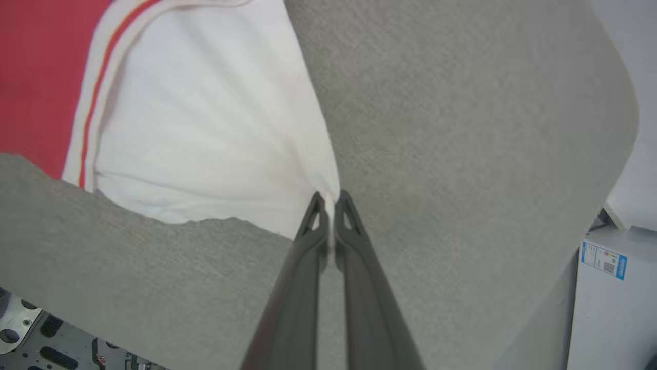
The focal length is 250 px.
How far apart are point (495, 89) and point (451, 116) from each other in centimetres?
4.9

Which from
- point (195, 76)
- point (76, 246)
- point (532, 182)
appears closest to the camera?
point (195, 76)

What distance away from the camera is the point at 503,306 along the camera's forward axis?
25.1 cm

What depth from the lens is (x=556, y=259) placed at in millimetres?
263

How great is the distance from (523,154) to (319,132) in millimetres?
200

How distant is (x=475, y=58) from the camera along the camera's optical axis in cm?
19.1

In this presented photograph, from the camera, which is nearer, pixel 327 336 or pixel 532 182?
pixel 327 336

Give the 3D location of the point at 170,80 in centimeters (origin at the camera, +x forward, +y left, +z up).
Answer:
(13.2, 8.4, 5.5)

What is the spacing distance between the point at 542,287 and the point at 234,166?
337mm

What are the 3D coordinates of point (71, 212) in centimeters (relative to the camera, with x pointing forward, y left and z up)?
(14.7, 15.7, -1.8)

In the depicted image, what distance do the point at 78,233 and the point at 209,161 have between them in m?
0.100

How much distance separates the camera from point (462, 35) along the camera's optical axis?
0.607 feet

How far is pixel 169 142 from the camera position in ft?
0.455

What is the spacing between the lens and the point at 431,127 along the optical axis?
190 millimetres

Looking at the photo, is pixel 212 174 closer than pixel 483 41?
Yes

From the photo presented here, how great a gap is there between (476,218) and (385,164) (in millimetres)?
105

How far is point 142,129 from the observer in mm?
136

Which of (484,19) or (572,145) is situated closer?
(484,19)

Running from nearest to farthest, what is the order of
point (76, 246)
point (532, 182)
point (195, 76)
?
point (195, 76) < point (76, 246) < point (532, 182)

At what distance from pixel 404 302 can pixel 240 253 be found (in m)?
0.145

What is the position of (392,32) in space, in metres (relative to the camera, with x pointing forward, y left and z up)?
(0.170, -0.045, 0.103)

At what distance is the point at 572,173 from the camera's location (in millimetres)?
247

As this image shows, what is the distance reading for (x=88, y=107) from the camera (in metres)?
0.125
